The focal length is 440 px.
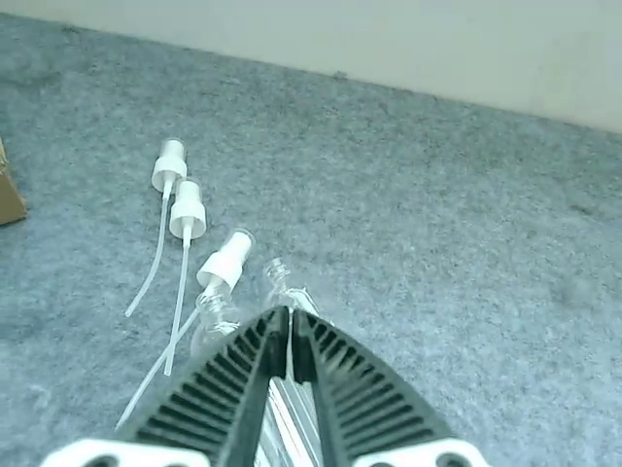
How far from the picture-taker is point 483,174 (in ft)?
1.247

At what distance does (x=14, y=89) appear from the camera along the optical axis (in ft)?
1.163

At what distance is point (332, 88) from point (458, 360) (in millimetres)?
281

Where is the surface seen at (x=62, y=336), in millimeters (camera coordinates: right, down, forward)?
(-141, 55, 239)

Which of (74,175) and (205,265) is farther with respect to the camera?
(74,175)

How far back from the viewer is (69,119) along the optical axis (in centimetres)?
34.3

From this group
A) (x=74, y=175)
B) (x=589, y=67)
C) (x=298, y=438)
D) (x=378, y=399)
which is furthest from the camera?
(x=589, y=67)

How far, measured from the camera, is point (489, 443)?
239mm

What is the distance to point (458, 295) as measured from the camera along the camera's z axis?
0.297 metres

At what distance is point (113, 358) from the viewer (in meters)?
0.236

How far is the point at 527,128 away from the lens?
0.435 metres

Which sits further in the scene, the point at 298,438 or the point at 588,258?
the point at 588,258

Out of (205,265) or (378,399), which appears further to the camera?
(205,265)

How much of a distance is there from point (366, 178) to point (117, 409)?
0.234 m

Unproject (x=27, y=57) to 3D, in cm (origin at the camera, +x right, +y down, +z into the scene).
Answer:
(-25.9, -15.5, 38.4)

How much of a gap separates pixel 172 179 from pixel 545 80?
362 millimetres

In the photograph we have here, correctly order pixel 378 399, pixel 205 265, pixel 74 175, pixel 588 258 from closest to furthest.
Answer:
pixel 378 399
pixel 205 265
pixel 74 175
pixel 588 258

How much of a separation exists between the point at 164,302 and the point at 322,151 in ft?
0.589

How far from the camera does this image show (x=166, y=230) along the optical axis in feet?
0.959

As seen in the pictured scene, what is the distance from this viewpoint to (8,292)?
9.81 inches

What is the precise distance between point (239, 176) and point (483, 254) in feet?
0.628

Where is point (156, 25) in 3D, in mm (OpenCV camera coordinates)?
(-158, -199, 422)

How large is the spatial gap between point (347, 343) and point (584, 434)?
0.721 ft
